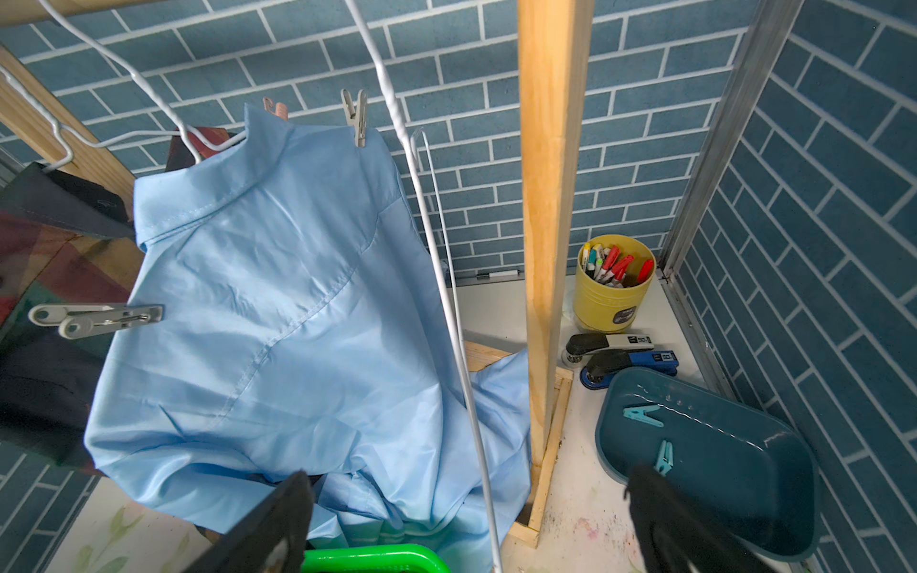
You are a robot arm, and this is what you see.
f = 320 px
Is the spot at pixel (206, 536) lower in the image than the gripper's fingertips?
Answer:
yes
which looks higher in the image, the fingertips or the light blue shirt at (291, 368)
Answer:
the light blue shirt at (291, 368)
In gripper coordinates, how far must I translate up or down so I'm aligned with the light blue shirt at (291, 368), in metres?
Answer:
0.128 metres down
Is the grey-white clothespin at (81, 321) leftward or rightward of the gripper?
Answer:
left
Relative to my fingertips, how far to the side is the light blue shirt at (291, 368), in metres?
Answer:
0.183 metres left
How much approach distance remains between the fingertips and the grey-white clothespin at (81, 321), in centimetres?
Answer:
10.3 centimetres
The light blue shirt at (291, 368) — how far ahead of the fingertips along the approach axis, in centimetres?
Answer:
20.8 centimetres
